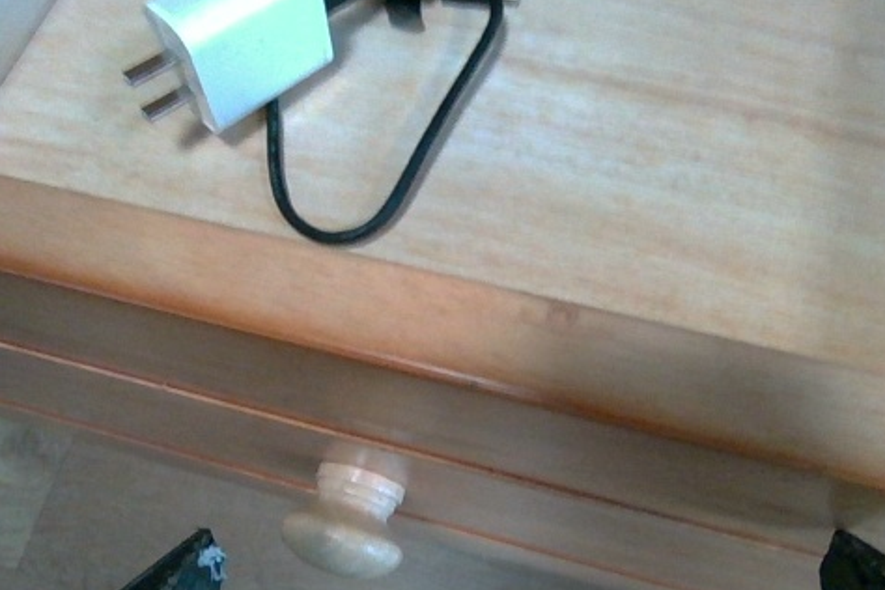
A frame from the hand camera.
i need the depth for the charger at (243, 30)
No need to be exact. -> Relative to the camera, the charger at (243, 30) sits at a depth of 204 millimetres.
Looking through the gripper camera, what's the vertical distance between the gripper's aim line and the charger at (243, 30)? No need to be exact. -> The up/down offset of the charger at (243, 30) from the tool axis, in the gripper's own frame, is 51 millimetres up.
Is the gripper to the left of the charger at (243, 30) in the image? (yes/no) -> No
